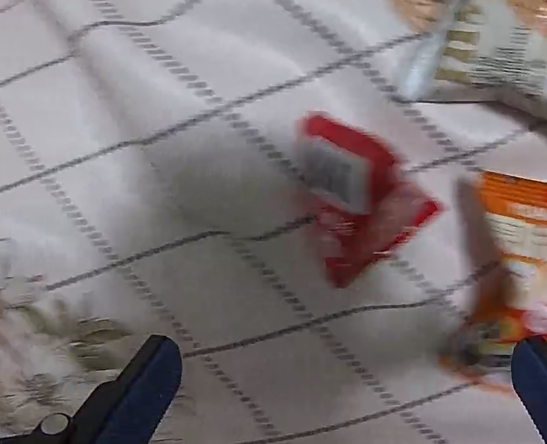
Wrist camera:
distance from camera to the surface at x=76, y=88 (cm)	16.4
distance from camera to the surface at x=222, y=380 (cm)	16.5
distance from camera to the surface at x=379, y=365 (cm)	15.1
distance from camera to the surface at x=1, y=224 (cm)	17.7
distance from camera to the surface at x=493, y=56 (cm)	11.4
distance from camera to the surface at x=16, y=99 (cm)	16.5
